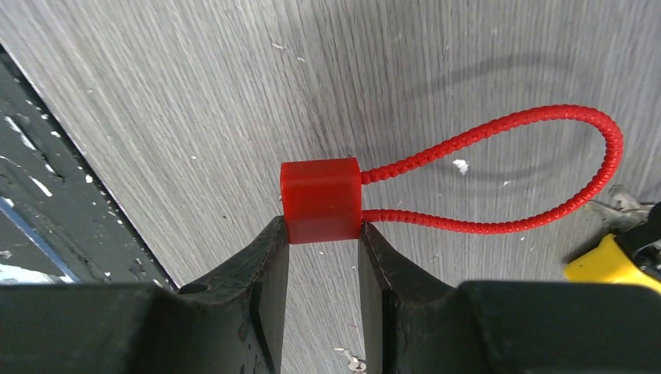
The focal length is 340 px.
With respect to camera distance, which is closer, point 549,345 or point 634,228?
point 549,345

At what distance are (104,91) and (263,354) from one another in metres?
0.141

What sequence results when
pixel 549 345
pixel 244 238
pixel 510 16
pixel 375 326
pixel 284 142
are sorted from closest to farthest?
pixel 549 345 → pixel 375 326 → pixel 510 16 → pixel 284 142 → pixel 244 238

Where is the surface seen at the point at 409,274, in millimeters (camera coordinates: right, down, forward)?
(19, 22, 85)

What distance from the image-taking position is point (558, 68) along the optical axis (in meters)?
0.142

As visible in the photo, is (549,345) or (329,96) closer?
(549,345)

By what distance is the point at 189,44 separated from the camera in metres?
0.141

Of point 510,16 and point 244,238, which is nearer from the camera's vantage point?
point 510,16

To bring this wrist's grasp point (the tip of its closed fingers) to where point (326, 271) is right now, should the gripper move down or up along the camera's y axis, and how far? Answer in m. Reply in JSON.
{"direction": "down", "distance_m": 0.038}

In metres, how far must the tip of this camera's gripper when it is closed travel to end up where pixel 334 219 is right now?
0.015

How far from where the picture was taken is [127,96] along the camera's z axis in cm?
15.5

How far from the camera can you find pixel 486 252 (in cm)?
20.5

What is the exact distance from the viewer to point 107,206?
0.194m

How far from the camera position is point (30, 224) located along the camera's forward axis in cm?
20.2

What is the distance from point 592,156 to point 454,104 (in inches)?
3.08

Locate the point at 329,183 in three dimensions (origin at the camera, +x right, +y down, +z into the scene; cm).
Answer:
(-0.1, -0.2, 12.8)

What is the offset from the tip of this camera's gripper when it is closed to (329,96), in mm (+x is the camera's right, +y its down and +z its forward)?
(2, -58, 3)

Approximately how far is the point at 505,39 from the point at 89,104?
0.617 feet

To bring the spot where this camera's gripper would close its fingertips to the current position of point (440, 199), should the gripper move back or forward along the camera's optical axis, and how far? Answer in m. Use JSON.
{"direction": "forward", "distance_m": 0.034}

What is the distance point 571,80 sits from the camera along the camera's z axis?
0.475 ft

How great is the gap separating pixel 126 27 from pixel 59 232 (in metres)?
0.143

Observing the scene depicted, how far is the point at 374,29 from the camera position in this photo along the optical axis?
136 mm

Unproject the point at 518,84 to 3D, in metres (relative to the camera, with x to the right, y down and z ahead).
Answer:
(0.082, -0.045, 0.146)

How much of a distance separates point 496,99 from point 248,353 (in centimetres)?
14.2

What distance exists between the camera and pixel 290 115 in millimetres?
158

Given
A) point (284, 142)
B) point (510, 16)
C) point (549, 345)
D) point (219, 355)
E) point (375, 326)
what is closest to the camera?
point (549, 345)

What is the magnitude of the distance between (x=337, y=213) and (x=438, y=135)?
6.6 centimetres
